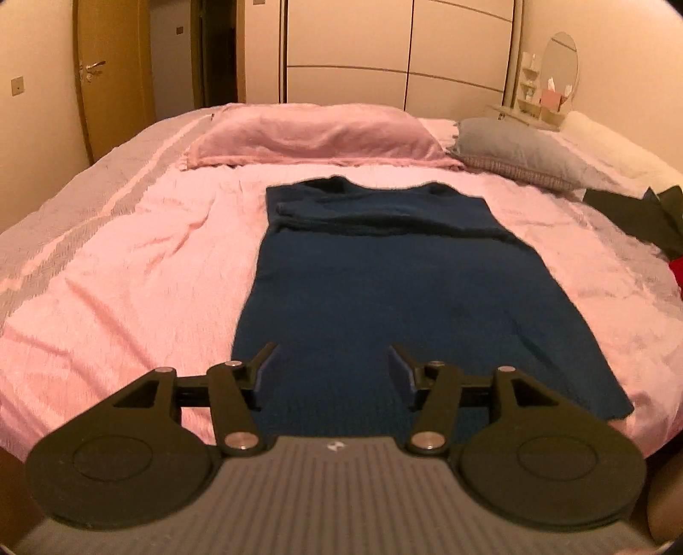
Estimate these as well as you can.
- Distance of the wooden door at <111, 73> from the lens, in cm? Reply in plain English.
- The wooden door at <111, 73> has a depth from the camera of 130.3 cm.
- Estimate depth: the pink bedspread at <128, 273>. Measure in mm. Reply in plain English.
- From the viewpoint of this photo, the pink bedspread at <128, 273> is 379 mm away.
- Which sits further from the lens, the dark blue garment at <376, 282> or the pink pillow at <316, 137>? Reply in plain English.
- Seen from the camera, of the pink pillow at <316, 137> and the dark blue garment at <376, 282> the further one is the pink pillow.
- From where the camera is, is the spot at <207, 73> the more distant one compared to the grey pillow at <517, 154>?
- Yes
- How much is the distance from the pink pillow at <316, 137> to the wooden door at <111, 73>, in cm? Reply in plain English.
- The distance separating the pink pillow at <316, 137> and the wooden door at <111, 73> is roughly 167.8 cm.
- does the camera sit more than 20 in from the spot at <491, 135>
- Yes
